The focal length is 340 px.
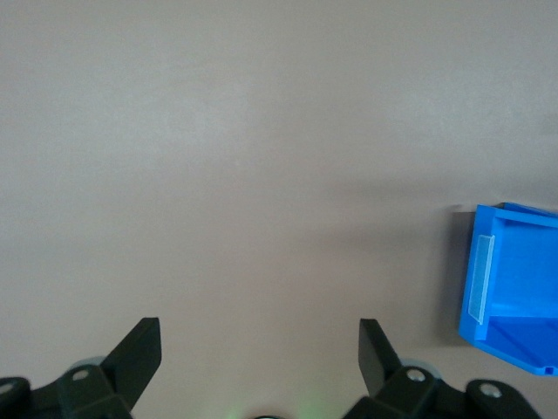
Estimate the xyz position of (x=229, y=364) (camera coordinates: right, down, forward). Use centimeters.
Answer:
(-9.7, 28.3, 63.1)

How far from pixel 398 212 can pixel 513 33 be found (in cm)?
32.4

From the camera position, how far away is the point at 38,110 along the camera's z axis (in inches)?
21.85

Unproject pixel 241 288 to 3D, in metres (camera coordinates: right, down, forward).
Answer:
(-0.072, 0.134, 0.603)

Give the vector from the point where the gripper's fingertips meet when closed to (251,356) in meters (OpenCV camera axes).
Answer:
(-0.046, 0.204, 0.463)

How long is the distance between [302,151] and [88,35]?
38.7cm

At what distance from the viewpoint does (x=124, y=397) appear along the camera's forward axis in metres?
0.119

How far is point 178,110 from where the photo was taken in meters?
0.551

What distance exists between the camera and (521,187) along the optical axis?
557 mm

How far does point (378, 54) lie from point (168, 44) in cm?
33.3

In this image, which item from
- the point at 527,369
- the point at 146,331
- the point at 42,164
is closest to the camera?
the point at 146,331

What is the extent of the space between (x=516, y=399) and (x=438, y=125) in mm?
525

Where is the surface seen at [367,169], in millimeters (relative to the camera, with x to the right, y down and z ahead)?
(142, -72, 560)

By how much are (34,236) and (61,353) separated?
22.8 cm

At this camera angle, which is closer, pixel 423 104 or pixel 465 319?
pixel 423 104

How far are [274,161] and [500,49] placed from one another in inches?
15.57

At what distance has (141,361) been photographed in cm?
13.2

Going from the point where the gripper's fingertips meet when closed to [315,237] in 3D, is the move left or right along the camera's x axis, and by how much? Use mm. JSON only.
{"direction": "right", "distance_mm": 68}

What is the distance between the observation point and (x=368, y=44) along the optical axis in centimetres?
52.6

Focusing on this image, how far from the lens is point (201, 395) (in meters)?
0.645

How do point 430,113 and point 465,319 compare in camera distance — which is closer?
point 430,113

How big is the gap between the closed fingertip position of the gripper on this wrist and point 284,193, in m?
0.419

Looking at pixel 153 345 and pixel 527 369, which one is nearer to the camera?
pixel 153 345

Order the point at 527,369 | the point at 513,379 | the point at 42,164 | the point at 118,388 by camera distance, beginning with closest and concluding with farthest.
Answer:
the point at 118,388
the point at 527,369
the point at 42,164
the point at 513,379

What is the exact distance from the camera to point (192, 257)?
595 millimetres

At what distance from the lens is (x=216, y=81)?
541mm

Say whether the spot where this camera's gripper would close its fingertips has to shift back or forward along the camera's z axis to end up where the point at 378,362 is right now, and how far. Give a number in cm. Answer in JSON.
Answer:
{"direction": "back", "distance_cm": 4.5}
